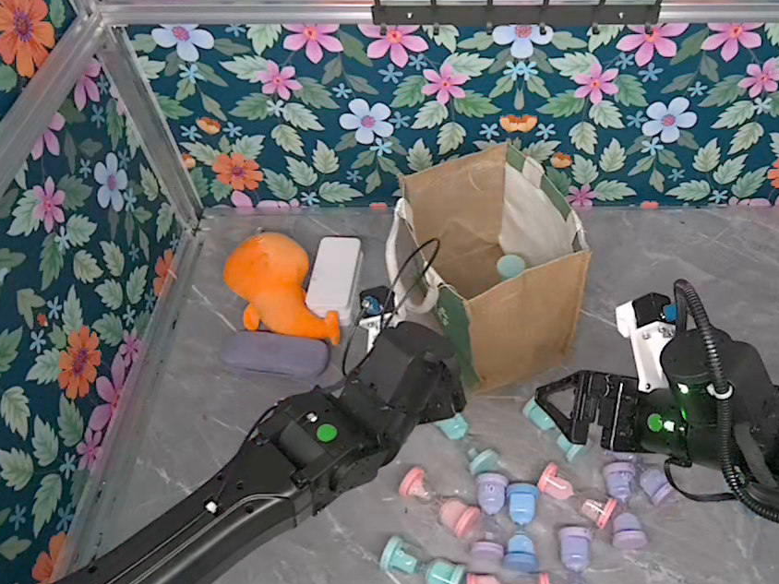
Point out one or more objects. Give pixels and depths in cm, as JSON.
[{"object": "purple hourglass", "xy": [490, 487], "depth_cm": 87.0}, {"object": "teal hourglass near bag", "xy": [483, 461], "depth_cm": 89.4}, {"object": "black hook rail", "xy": [603, 15], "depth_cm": 93.4}, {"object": "blue hourglass", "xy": [521, 497], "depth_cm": 87.7}, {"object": "orange plush toy", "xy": [268, 271], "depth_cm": 105.2}, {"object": "white rectangular box", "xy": [338, 263], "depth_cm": 108.6}]
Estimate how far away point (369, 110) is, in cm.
110.3
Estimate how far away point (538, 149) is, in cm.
116.2
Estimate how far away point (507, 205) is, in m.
1.07
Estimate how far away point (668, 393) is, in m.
0.60
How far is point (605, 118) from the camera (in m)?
1.12
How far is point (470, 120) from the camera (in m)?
1.12
